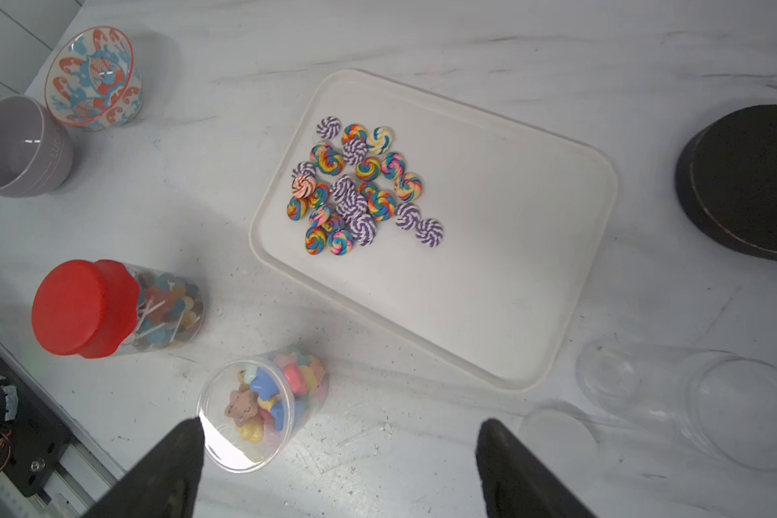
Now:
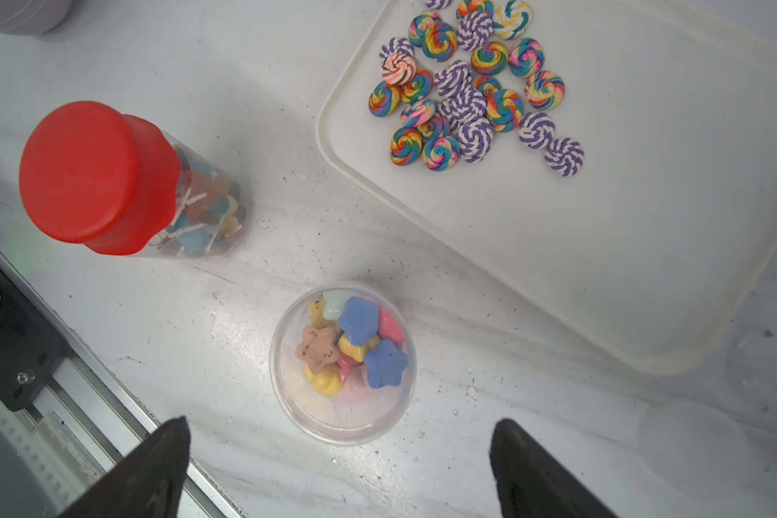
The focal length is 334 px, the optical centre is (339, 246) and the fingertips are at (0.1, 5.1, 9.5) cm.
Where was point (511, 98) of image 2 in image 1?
[383, 197]
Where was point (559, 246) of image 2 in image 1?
[434, 301]
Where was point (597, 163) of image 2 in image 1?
[453, 234]
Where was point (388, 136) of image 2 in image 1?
[302, 234]
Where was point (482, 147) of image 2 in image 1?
[369, 234]
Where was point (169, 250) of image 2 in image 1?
[141, 347]
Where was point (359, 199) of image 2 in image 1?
[287, 283]
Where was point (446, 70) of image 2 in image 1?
[337, 182]
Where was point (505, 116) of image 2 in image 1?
[381, 209]
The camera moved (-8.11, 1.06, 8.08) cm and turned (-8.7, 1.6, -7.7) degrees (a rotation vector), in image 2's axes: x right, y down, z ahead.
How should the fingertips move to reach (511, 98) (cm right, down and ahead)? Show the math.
Same point in image 1: (383, 197)
Lens distortion: small
Without the rotation = (383, 197) rotated by (8.7, -1.6, 7.7) degrees = (385, 150)
Disparity in x = 385 - 511 = -126 px
Pixels from centre = 385 - 339 = 46 px
Depth = (focal length * move right - pixels from centre * move ahead) / disparity = (334 * (-8.11) - 46 * 8.08) / (-126) = (-2708.74 - 371.68) / (-126) = -3080.42 / (-126) = 24.4 cm
Right of the camera: about 12.6 cm
Down from the camera: about -10.1 cm
From the fingertips = (right, down, depth) - fingertips = (12.6, -10.1, 24.4) - (0.1, 5.1, 9.5) = (12.5, -15.2, 14.9) cm
Between the fingers? no
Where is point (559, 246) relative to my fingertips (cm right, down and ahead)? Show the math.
Same point in image 1: (434, 301)
Lens distortion: small
Without the rotation = (434, 301) rotated by (8.7, -1.6, 7.7) degrees = (418, 261)
Disparity in x = 418 - 559 = -141 px
Pixels from centre = 418 - 339 = 79 px
Depth = (focal length * move right - pixels from centre * move ahead) / disparity = (334 * (-8.11) - 79 * 8.08) / (-141) = (-2708.74 - 638.32) / (-141) = -3347.06 / (-141) = 23.7 cm
Right of the camera = (x - centre x) * depth / focal length = (559 - 339) * 23.7 / 334 = 15.6 cm
Down from the camera = (y - centre y) * depth / focal length = (246 - 246) * 23.7 / 334 = 0.0 cm
From the fingertips = (right, down, depth) - fingertips = (15.6, 0.0, 23.7) - (0.1, 5.1, 9.5) = (15.5, -5.1, 14.2) cm
Between the fingers? no
